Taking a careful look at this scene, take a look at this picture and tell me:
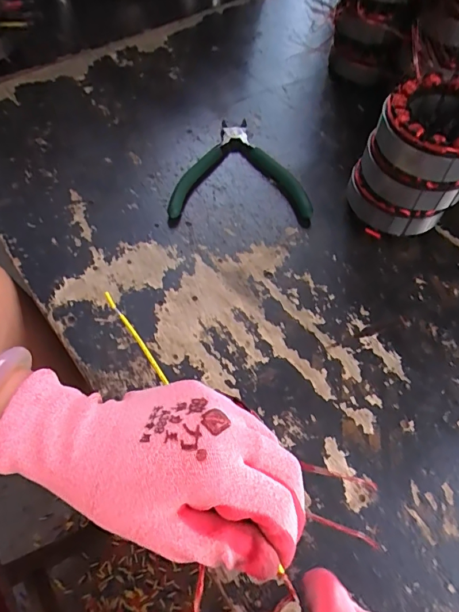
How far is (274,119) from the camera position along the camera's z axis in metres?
0.479

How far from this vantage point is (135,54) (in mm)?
522

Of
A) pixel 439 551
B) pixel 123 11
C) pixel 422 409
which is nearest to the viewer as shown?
pixel 439 551

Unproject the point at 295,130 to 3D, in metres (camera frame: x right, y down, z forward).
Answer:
(0.072, -0.191, 0.466)

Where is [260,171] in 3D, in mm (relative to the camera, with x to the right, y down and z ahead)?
(31, -135, 431)

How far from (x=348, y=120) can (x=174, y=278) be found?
277mm

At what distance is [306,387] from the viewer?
31.3 cm

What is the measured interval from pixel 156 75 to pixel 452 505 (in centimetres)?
51.5

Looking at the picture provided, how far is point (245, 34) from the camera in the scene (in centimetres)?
55.8

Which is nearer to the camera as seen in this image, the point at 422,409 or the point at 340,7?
the point at 422,409

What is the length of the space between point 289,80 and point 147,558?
0.773 meters

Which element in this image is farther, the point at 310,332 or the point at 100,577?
the point at 100,577

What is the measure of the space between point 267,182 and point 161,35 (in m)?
0.288

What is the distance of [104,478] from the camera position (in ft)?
0.638

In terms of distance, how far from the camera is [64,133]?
17.81 inches

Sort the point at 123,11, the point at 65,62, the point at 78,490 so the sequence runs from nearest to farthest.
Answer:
1. the point at 78,490
2. the point at 65,62
3. the point at 123,11

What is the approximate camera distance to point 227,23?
566 millimetres

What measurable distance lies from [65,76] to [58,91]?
1.13 inches

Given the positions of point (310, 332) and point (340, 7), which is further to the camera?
point (340, 7)

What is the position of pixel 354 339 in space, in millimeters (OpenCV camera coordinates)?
(98, 26, 336)

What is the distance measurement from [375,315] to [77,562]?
0.686m

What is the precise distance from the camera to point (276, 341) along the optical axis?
0.332 metres

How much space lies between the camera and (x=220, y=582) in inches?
9.64
